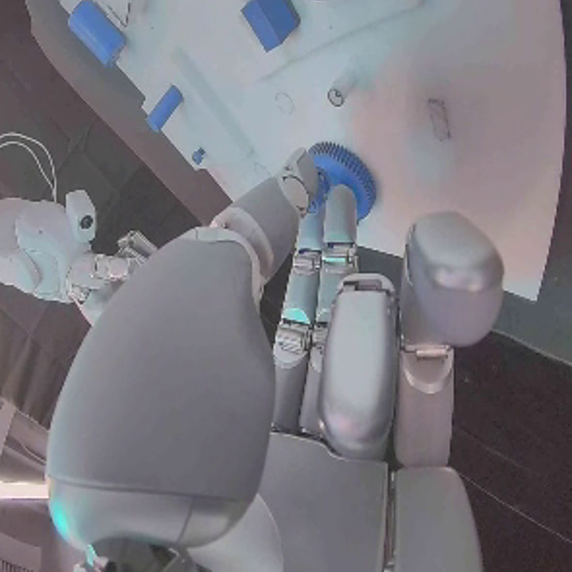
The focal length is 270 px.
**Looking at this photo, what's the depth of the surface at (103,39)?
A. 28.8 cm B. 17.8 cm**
B

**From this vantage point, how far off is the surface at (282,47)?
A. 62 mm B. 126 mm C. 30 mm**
B

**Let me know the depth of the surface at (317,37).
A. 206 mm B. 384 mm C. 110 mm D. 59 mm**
C

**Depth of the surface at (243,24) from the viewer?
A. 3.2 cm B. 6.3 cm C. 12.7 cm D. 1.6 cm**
C

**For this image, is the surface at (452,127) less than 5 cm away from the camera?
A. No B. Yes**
A

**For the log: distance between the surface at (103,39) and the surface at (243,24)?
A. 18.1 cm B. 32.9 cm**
A

